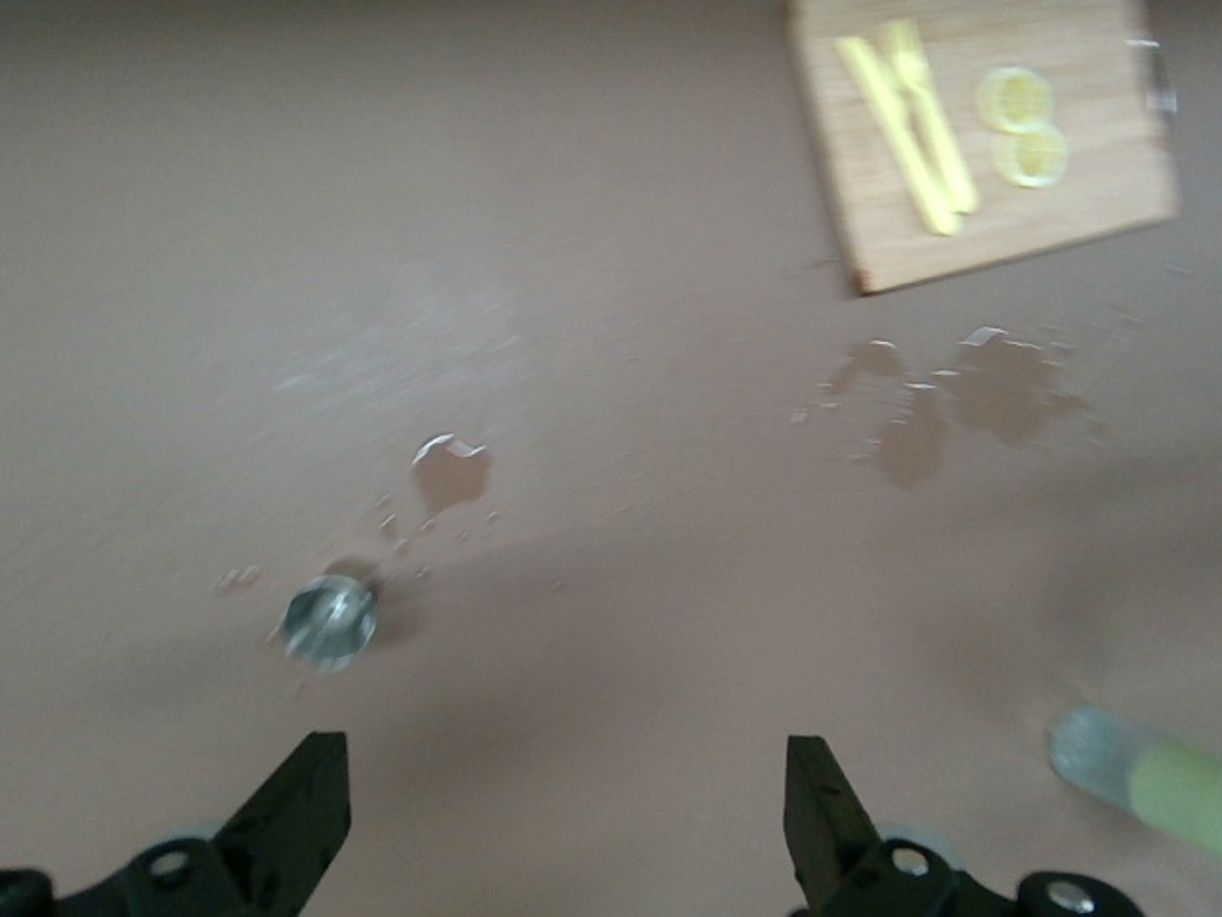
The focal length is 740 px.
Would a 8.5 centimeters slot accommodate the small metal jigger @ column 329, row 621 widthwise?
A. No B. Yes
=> B.
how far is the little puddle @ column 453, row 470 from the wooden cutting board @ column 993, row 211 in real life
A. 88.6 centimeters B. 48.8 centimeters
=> B.
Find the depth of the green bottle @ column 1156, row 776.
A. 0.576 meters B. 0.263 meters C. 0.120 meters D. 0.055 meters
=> A.
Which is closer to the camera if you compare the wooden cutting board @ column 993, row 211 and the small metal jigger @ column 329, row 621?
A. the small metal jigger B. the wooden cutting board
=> A.
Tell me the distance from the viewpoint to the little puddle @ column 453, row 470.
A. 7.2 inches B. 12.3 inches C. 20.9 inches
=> C.
